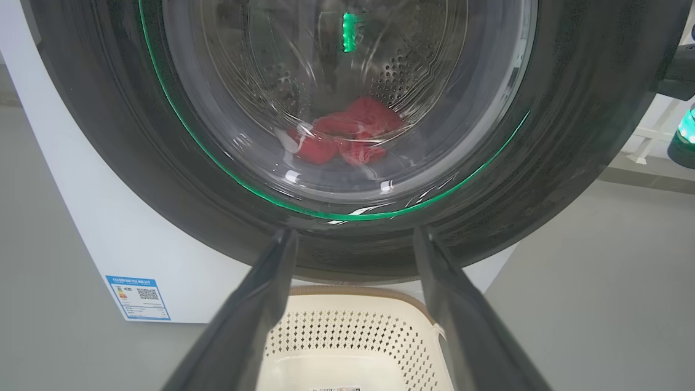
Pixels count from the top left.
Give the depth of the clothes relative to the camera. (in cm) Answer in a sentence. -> From the viewpoint of this photo, the clothes is 40.0 centimeters away.
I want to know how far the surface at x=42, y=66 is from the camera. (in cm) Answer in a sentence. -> The depth of the surface at x=42, y=66 is 26.7 centimeters.
